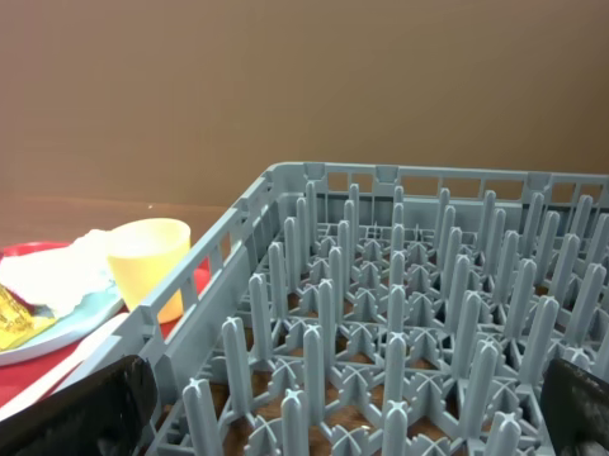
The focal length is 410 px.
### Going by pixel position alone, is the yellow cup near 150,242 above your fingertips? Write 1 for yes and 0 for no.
1

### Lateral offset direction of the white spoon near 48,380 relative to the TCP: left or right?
Left

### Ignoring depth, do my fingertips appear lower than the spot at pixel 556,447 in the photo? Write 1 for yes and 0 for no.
0

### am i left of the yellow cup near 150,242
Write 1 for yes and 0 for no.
0

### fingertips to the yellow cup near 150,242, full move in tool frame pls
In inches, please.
7.3 in left, 4.1 in down, 10.8 in forward

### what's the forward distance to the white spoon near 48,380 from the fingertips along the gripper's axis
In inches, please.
6.5 in

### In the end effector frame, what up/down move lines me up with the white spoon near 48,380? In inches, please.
6.6 in down

